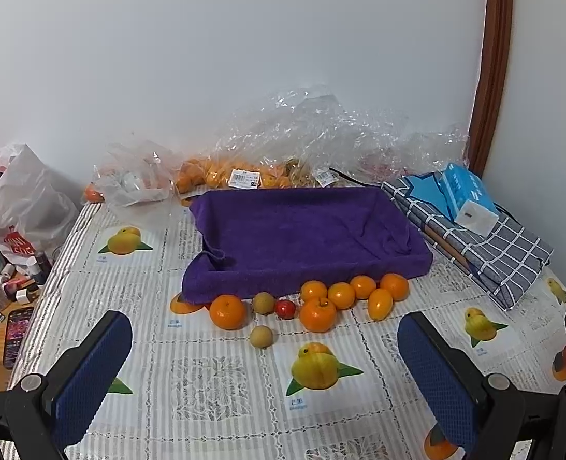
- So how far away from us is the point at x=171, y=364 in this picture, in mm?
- 310 mm.
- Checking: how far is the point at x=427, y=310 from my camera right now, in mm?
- 398 mm.
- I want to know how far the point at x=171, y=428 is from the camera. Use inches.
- 9.7 in.
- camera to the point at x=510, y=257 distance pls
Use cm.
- 47.5 cm.
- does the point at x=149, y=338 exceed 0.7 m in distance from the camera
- No.
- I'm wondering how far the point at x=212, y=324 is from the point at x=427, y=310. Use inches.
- 11.3 in.
